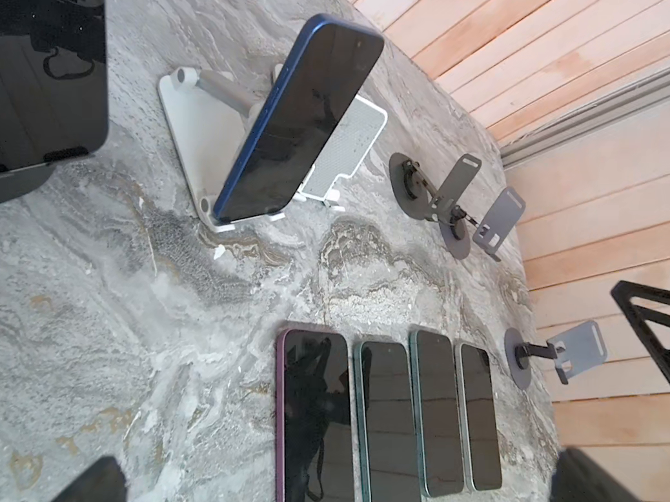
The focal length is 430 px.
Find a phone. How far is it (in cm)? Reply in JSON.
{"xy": [335, 50], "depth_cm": 24.5}
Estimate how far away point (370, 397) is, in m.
0.377
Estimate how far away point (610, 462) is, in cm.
68.4
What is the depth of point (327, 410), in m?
0.337
